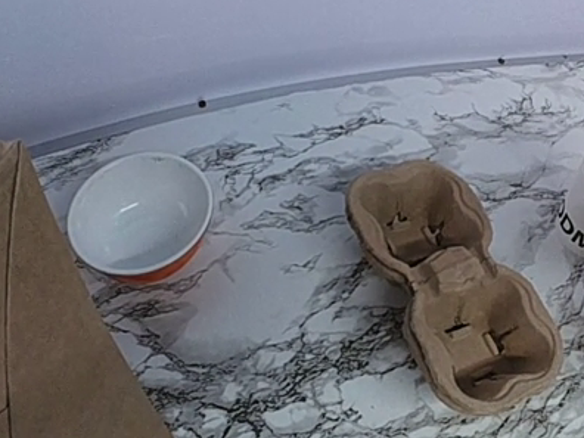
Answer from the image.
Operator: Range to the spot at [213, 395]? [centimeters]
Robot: about 34.3 centimeters
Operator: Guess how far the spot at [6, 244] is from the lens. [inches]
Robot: about 5.3 inches
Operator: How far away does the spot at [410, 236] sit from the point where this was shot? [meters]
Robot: about 0.416 meters
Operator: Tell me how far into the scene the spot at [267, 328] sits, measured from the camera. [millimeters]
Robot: about 377 millimeters
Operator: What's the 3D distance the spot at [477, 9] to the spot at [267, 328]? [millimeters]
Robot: about 471 millimeters
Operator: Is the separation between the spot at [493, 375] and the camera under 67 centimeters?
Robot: yes
